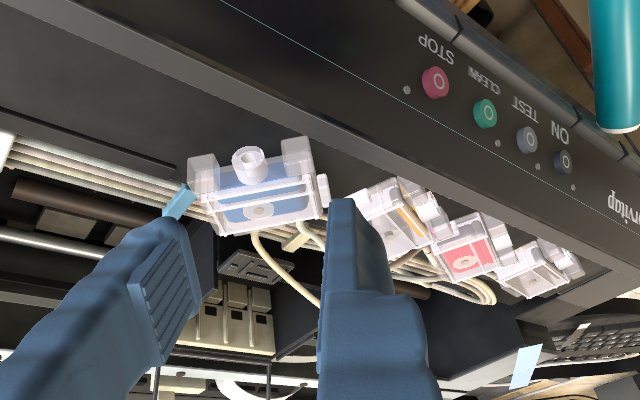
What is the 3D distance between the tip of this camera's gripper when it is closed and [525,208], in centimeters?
8.0

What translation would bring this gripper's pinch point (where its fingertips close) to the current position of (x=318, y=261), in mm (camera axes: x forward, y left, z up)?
(92, 6, -19)

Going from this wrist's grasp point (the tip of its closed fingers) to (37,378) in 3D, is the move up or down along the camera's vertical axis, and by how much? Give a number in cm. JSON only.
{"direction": "down", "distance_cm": 2.3}

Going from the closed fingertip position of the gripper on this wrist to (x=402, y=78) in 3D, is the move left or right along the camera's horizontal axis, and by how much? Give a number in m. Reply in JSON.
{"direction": "right", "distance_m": 0.022}

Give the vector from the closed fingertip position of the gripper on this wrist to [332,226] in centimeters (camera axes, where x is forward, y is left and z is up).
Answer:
(-3.1, 0.1, 0.8)

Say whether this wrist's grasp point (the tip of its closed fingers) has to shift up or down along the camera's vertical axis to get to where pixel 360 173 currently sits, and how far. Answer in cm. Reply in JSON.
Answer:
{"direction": "up", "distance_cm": 2.7}

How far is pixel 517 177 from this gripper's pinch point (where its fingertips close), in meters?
0.077

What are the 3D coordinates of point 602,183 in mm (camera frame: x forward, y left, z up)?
(238, -136, 8)

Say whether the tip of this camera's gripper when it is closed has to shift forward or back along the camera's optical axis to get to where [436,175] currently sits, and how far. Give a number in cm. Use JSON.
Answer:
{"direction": "back", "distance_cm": 2.0}

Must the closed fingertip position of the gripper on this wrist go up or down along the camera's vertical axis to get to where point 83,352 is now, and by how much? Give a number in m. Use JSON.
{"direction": "down", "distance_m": 0.022}

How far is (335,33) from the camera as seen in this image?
0.472 ft

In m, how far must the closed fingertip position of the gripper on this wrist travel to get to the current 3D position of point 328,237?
0.037

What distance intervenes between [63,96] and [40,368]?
80 mm

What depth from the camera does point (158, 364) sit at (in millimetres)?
157

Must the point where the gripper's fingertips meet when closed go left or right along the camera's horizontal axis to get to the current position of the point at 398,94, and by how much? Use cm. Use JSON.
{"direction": "right", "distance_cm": 2.0}

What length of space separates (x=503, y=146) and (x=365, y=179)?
0.055 m

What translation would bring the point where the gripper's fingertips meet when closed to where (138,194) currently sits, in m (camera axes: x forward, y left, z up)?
(0.001, 0.076, 0.018)

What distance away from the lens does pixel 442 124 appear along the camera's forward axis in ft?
0.550

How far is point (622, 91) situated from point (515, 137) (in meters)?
0.082

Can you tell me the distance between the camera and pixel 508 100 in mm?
197
